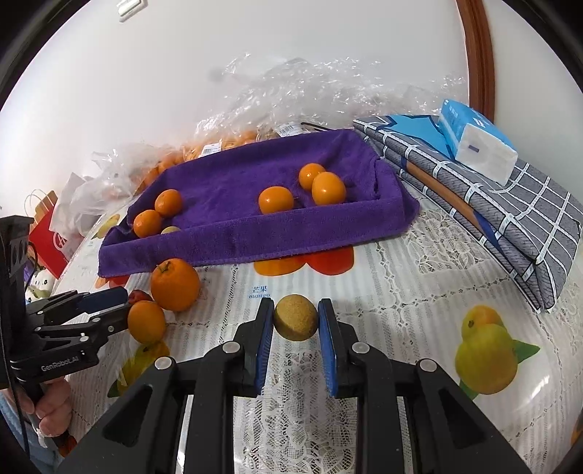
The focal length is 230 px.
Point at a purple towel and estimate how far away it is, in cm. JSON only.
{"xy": [292, 237], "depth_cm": 17.5}
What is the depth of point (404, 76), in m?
0.353
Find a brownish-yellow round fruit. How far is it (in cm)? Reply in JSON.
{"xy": [295, 317], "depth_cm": 10.3}
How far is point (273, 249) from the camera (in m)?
0.181
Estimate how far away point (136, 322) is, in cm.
13.1
